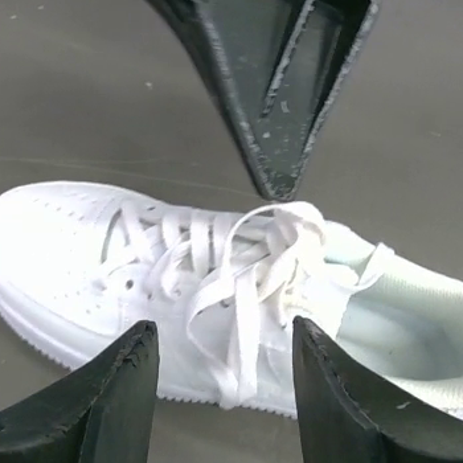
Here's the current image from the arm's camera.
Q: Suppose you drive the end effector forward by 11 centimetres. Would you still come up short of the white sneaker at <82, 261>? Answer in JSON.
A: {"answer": false}
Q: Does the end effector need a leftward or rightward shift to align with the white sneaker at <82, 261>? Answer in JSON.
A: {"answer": "left"}
